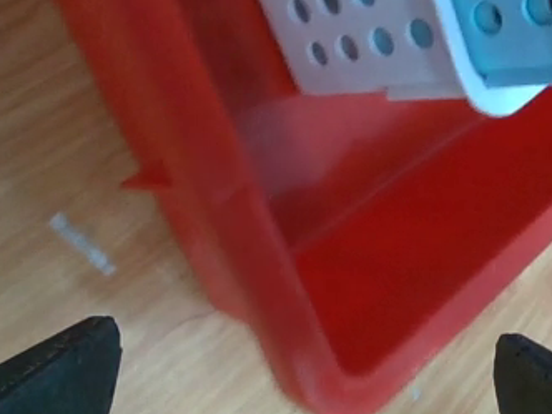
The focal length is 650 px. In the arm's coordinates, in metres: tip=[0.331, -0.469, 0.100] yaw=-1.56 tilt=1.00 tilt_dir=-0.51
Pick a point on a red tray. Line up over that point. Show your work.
Red tray: pixel (396, 253)
Where the gripper would land: (282, 333)
Error right in the image ≈ 0.070 m
Error up in the image ≈ 0.016 m
Image right, in the arm's axes = (cos(yaw), sin(yaw)) = (cos(-1.56), sin(-1.56)) = (0.011, -1.000)
Image up, in the arm's axes = (-sin(yaw), cos(yaw)) = (1.000, 0.011)
Move = error right · image right + error up · image up = 0.070 · (0.011, -1.000) + 0.016 · (1.000, 0.011) = (0.017, -0.070) m
Goal = tip + move = (0.331, -0.469) + (0.017, -0.070) = (0.348, -0.539) m
Length of the move = √(0.017² + (-0.070)²) = 0.072 m
Lined up before moving (within 0.02 m)? 0.072 ≥ 0.02, so no
